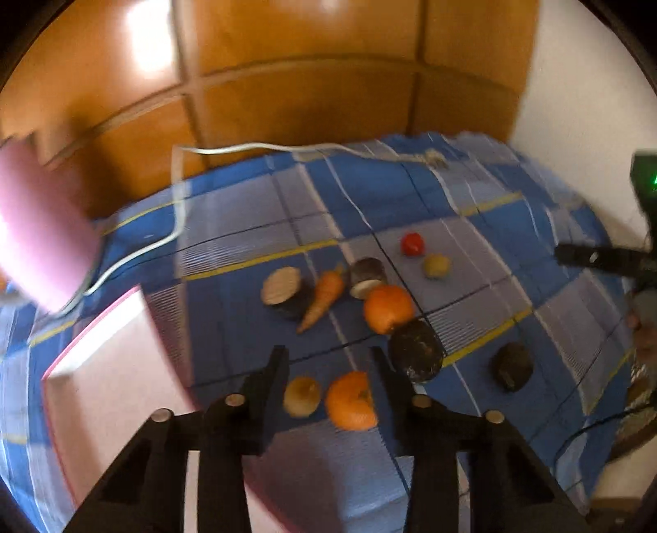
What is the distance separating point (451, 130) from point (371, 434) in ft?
1.958

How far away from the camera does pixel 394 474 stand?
13.6 centimetres

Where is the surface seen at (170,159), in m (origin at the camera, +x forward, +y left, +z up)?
(0.311, 0.250, 0.202)

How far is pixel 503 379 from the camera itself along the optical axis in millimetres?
160

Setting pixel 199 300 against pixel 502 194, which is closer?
pixel 199 300

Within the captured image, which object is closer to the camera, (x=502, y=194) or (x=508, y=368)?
(x=508, y=368)

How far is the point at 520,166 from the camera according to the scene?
40.2 centimetres

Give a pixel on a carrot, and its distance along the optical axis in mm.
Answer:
[322, 299], 208 mm

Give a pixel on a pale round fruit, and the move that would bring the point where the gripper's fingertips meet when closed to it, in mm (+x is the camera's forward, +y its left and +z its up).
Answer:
[436, 265], offset (94, -105, 54)

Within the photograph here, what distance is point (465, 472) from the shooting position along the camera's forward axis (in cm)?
12.9

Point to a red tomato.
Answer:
(411,244)

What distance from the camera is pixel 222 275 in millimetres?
232

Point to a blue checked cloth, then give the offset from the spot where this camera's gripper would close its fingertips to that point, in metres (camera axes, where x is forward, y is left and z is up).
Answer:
(411, 196), offset (0.176, -0.113, 0.153)

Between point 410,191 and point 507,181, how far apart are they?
0.253m

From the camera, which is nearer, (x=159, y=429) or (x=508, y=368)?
(x=159, y=429)

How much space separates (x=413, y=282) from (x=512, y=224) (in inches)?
8.35

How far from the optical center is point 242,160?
35.3 centimetres

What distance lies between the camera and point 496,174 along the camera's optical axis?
36.8 centimetres

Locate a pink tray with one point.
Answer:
(106, 368)

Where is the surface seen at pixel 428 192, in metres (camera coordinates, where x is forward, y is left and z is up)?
(0.303, -0.137, 0.126)

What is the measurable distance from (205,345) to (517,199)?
0.438m

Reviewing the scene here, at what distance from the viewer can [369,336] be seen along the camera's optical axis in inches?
8.01

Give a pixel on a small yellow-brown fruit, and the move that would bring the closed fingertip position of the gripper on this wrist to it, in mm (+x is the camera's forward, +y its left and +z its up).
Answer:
[302, 395], offset (25, 15, -38)
